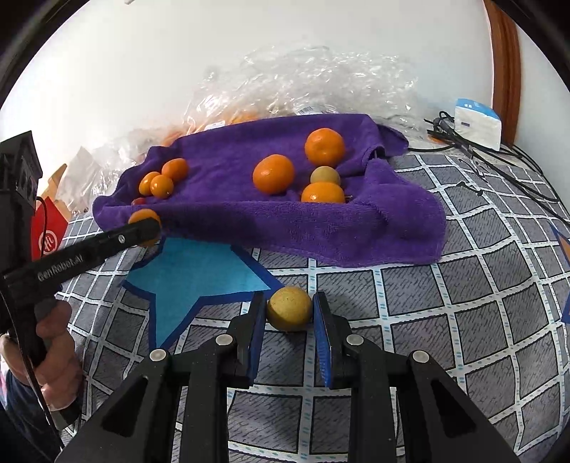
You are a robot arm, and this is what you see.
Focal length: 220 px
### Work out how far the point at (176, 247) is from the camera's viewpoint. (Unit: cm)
18.9 centimeters.

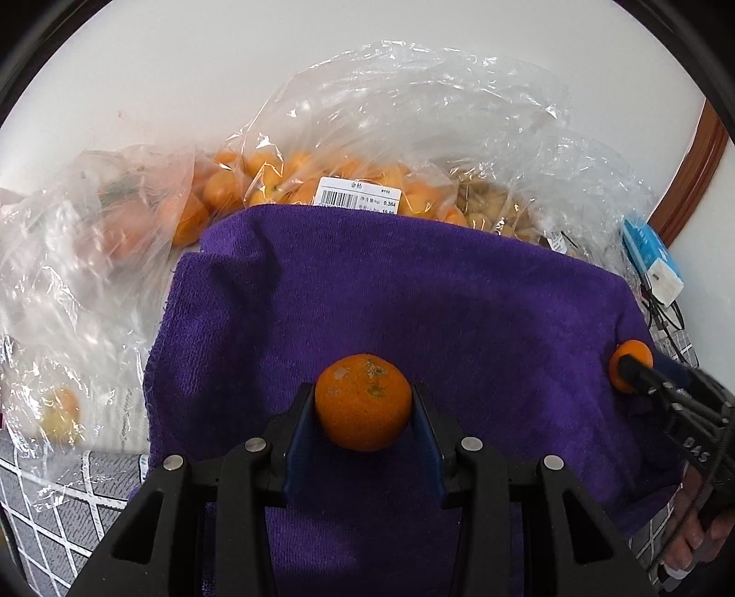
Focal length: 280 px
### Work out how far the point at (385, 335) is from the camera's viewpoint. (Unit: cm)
15.2 centimeters.

